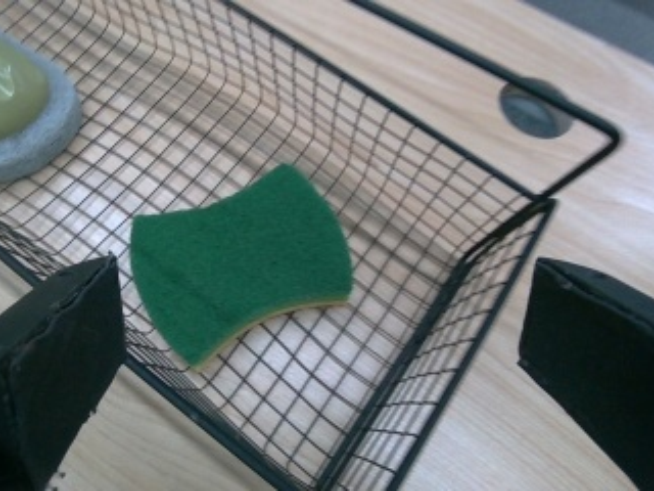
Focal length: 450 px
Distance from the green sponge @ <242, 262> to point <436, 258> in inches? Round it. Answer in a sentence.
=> In the real scene, point <436, 258> and the green sponge @ <242, 262> are separated by 4 inches, point to point.
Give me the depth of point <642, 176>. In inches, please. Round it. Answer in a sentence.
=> Point <642, 176> lies at roughly 11 inches from the camera.
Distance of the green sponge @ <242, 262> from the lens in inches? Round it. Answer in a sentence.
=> The range from the camera to the green sponge @ <242, 262> is 8 inches.
